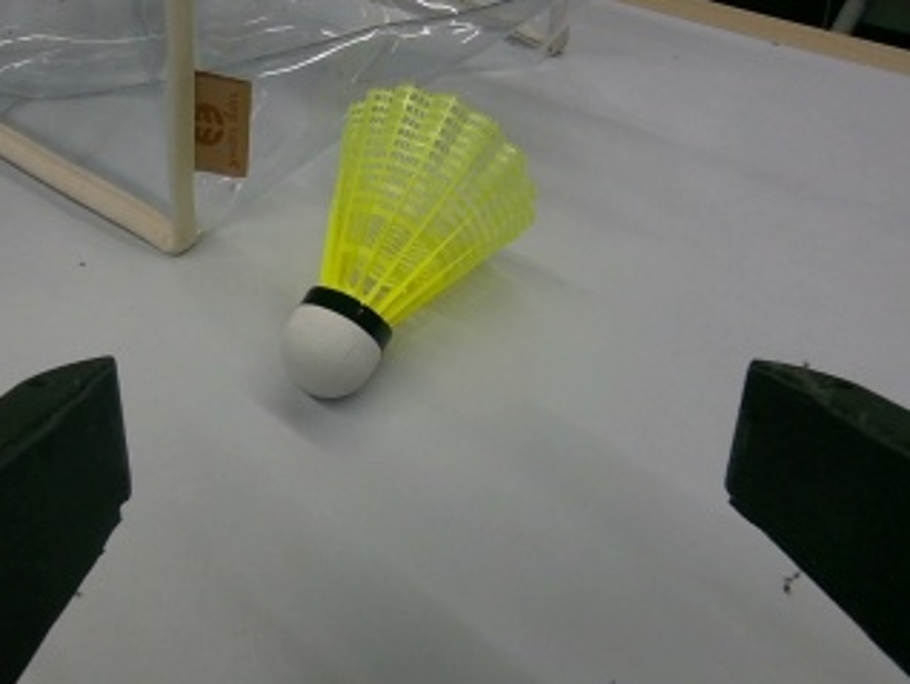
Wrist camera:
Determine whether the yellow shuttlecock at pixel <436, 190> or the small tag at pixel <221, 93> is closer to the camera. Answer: The yellow shuttlecock is the nearer one.
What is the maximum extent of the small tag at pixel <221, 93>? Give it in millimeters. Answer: Roughly 29 millimeters.
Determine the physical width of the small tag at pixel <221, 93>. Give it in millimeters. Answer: Roughly 16 millimeters.
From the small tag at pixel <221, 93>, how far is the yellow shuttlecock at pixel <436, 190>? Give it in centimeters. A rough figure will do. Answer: That's roughly 8 centimeters.
